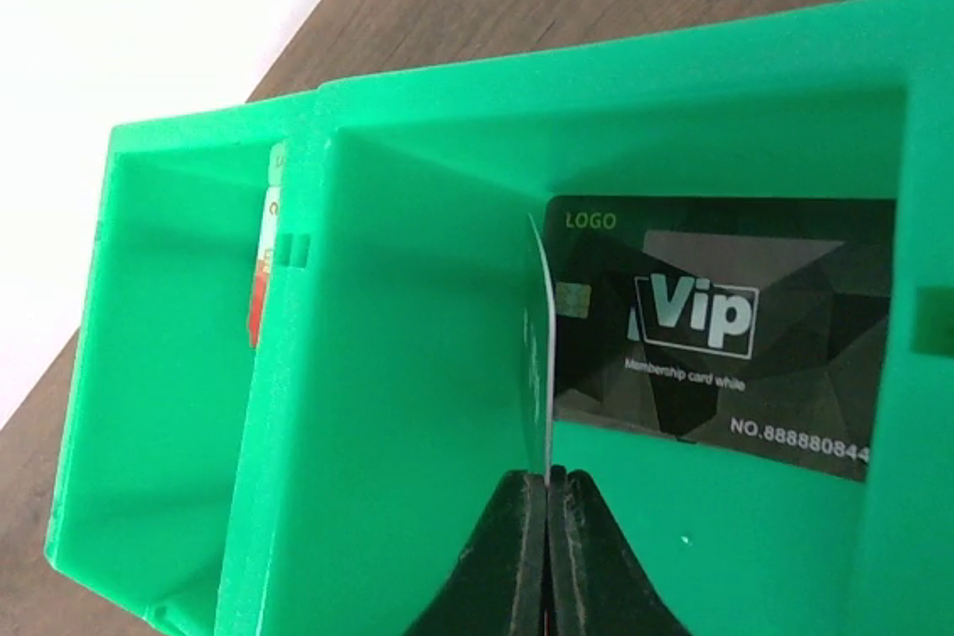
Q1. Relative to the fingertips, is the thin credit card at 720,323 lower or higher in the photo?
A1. higher

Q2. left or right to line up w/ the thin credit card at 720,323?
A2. right

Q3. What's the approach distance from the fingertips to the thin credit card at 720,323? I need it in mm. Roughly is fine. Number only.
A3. 54

